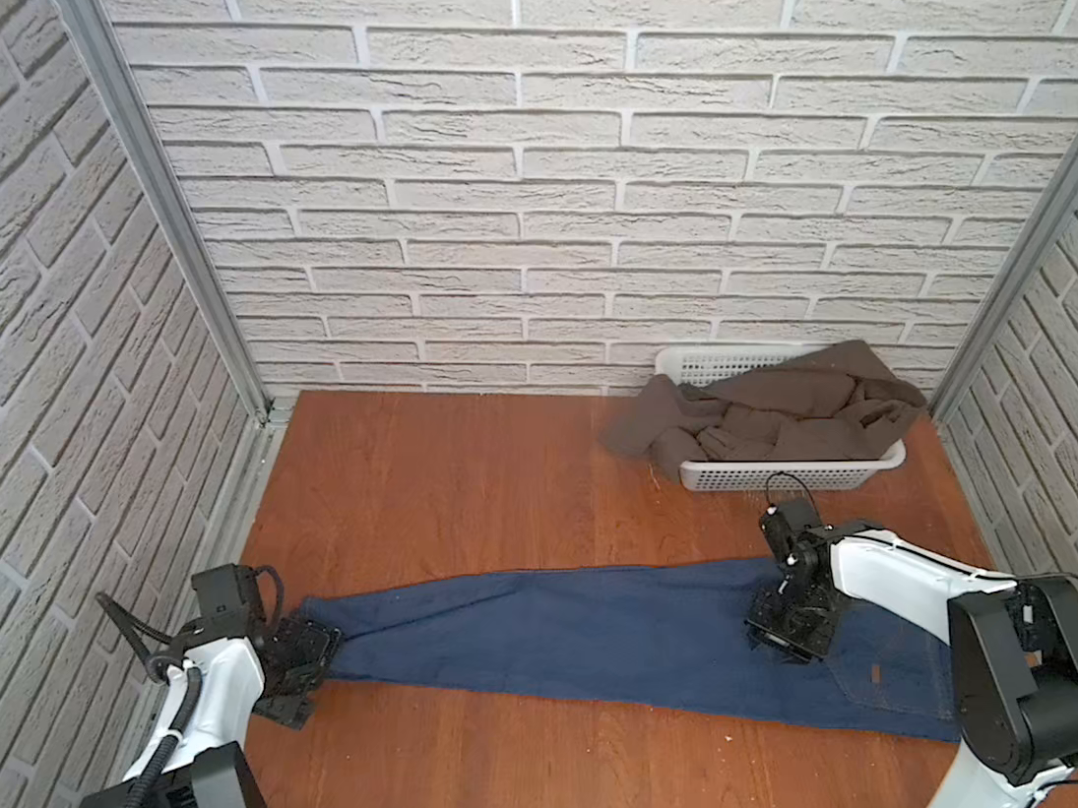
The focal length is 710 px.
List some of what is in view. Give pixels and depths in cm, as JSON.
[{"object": "brown trousers", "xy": [840, 398], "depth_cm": 115.1}, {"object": "white plastic laundry basket", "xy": [692, 366], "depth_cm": 120.3}]
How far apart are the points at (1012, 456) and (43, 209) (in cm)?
130.6
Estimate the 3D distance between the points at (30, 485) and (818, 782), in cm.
92.8
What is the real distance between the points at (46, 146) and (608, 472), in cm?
81.1
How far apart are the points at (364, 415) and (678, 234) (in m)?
0.599
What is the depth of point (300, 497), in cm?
111.1
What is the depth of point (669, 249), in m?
1.061
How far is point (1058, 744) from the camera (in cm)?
49.3
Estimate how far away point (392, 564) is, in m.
1.036
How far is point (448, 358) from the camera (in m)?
1.207
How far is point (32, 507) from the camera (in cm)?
73.3
